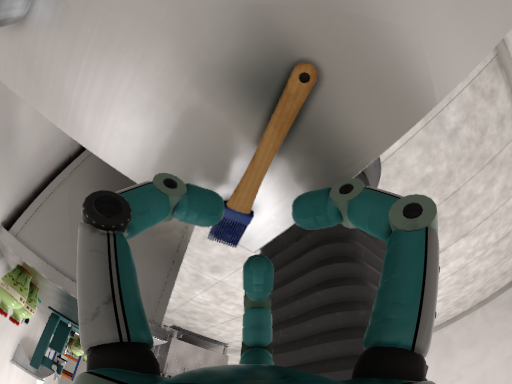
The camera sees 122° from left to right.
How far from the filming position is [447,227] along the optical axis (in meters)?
1.39

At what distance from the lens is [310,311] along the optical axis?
1.226 ft

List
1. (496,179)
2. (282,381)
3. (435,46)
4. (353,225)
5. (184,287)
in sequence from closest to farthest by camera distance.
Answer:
(282,381), (353,225), (435,46), (496,179), (184,287)

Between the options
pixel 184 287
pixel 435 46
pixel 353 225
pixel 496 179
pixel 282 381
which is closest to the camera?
pixel 282 381

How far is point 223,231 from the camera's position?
0.868ft

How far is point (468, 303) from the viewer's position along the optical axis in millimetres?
2310

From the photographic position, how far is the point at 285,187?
0.23 metres

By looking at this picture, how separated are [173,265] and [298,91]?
0.88 metres

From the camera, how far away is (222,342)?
10.938ft

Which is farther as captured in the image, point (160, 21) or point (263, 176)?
point (263, 176)

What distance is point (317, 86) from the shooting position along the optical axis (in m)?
0.17

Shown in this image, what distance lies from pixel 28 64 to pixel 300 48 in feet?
0.94

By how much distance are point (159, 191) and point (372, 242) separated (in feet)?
1.71

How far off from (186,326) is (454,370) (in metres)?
4.25

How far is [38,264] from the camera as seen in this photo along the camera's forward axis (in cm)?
50.9

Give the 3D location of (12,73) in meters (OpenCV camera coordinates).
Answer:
(-0.294, -0.143, 0.154)

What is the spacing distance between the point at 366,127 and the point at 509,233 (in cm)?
274.6

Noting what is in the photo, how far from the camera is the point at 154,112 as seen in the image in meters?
0.19

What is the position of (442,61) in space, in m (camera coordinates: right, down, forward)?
(0.152, -0.106, 0.132)

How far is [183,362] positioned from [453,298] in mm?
3877

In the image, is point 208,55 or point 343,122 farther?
point 343,122

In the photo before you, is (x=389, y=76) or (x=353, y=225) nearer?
(x=353, y=225)

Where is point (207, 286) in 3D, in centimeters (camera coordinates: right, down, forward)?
(-45.6, 88.8, 210.0)
